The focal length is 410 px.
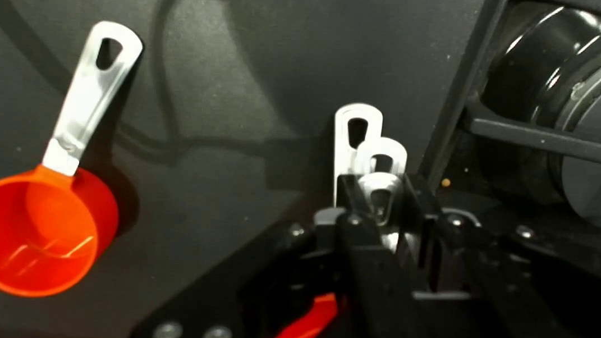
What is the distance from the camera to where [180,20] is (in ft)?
0.564

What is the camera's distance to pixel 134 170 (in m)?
0.206

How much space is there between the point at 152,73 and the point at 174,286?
0.405ft

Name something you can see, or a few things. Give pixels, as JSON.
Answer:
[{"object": "bowls", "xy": [306, 329]}]

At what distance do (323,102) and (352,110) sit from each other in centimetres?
1.4

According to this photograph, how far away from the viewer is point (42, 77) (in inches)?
7.29

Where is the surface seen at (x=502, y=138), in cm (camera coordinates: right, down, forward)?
(9.0, -1.4, 18.2)

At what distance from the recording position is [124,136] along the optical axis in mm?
197

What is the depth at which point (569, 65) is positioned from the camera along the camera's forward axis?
225mm

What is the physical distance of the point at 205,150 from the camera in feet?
0.653

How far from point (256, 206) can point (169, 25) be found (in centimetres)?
9.5

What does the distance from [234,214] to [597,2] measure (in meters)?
0.183

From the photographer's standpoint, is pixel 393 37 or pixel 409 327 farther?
pixel 393 37

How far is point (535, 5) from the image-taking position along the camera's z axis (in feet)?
0.711

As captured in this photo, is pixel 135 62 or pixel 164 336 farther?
pixel 135 62

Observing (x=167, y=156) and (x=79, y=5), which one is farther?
(x=167, y=156)

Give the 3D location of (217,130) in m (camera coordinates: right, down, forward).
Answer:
(-0.039, -0.018, 0.194)

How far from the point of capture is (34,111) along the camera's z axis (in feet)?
0.632
